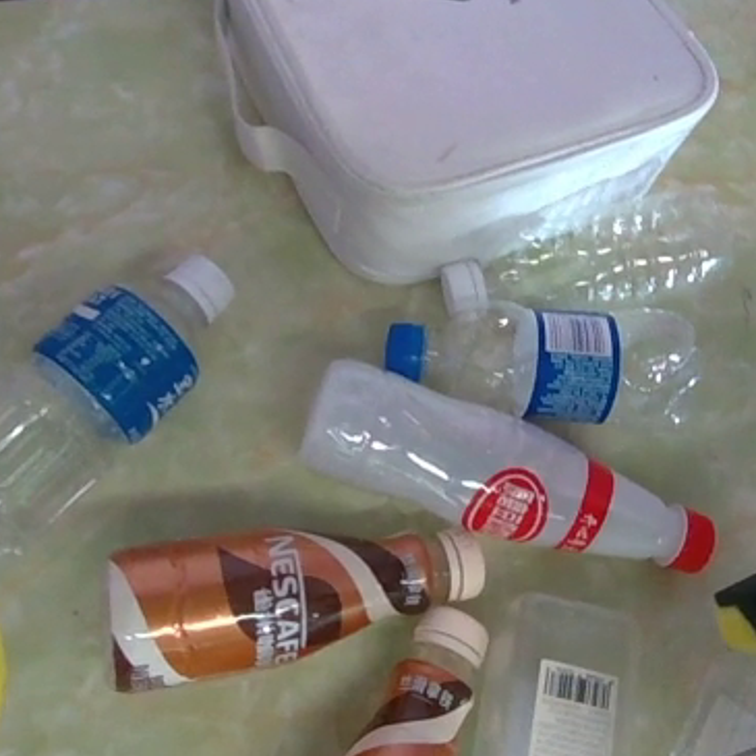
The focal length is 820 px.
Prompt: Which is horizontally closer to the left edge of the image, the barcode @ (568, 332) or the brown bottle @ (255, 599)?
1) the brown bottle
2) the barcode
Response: 1

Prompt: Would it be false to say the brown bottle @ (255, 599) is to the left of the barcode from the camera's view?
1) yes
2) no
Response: 2

